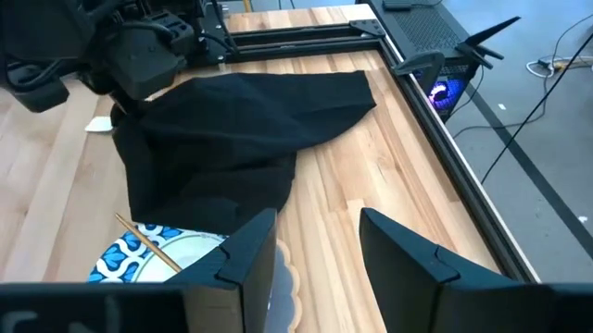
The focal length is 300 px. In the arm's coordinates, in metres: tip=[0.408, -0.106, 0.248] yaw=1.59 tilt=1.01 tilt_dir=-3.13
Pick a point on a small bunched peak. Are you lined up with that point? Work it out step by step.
Small bunched peak: at (124, 118)
Going straight down, the gripper lands: below the picture
Gap right in the picture ≈ -0.208 m
Gap up in the picture ≈ 0.212 m
Picture right, in the arm's axes = (cos(yaw), sin(yaw)) = (cos(1.59), sin(1.59)) = (-0.019, 1.000)
Picture up, in the arm's axes = (-sin(yaw), cos(yaw)) = (-1.000, -0.019)
Move = gap right · picture right + gap up · picture up = -0.208 · (-0.019, 1.000) + 0.212 · (-1.000, -0.019) = (-0.208, -0.212) m
New position = tip + move = (0.408, -0.106) + (-0.208, -0.212) = (0.200, -0.318) m
Distance to move = √((-0.208)² + (-0.212)²) = 0.297 m
Lined up (within 0.02 m)? 0.297 ≥ 0.02, so no
